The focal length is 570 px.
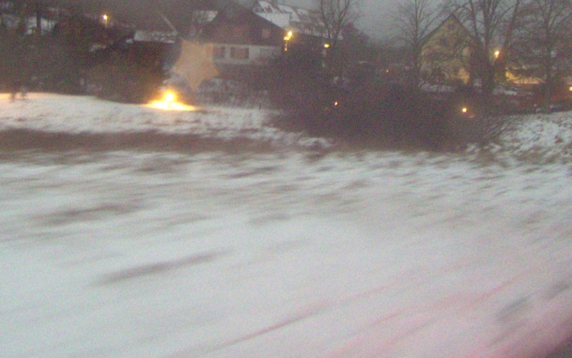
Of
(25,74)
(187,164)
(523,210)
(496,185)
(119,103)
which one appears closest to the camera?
(523,210)

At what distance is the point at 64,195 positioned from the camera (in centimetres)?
734

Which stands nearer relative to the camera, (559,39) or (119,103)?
(119,103)

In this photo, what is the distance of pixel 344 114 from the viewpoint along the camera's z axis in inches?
1349

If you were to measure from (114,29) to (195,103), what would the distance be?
12.3 meters

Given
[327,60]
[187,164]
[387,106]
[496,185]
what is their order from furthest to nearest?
[327,60], [387,106], [187,164], [496,185]

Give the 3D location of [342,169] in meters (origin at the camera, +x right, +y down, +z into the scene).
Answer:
(1.09, -0.19, 11.64)

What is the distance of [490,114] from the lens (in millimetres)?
31897

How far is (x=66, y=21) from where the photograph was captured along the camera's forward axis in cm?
5328

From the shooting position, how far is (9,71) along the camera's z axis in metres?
49.9

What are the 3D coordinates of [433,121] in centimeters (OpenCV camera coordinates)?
(798, -308, 3225)

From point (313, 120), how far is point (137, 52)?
63.4 feet

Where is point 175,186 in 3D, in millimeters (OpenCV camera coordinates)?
(-1754, 125, 8992)

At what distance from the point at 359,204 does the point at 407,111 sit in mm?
24877

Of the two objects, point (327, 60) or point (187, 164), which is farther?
point (327, 60)

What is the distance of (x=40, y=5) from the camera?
174 ft

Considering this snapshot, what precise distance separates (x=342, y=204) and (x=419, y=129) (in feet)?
73.2

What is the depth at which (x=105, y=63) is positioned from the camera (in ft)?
155

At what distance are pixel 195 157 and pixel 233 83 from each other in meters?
46.9

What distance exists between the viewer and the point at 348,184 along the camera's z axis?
33.1ft

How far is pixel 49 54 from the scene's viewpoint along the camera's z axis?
49507 mm

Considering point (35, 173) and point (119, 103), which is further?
point (119, 103)

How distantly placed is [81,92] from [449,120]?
3446 centimetres
